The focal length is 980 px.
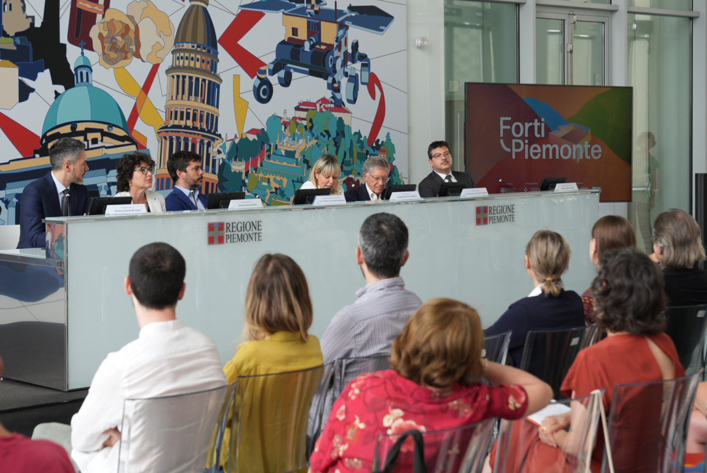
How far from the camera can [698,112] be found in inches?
518

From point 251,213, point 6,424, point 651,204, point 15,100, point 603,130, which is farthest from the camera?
point 651,204

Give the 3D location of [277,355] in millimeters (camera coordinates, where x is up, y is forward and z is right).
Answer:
(-353, 2882, -227)

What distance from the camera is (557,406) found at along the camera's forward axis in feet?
10.2

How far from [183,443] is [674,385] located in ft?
4.37

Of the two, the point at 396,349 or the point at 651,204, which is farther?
the point at 651,204

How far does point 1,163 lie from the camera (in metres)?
7.10

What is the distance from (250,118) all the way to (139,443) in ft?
21.2

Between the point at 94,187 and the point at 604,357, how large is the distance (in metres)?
5.62

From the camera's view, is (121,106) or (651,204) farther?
(651,204)

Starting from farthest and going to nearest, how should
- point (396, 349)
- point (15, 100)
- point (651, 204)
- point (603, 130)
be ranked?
point (651, 204)
point (603, 130)
point (15, 100)
point (396, 349)

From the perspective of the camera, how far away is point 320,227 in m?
6.22

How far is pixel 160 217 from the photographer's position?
530 cm

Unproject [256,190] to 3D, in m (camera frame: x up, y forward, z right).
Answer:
(0.42, 8.89, -0.88)

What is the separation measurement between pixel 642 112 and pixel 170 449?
36.6 ft

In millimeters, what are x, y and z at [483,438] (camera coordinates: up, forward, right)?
(-460, 2240, 294)

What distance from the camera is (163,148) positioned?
8.09 meters

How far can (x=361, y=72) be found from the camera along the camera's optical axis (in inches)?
376

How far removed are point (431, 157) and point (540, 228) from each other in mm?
1124

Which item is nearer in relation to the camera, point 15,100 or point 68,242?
point 68,242

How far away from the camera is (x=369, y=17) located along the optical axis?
9.60 metres

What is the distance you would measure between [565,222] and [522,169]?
223cm

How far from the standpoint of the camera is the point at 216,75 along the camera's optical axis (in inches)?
332
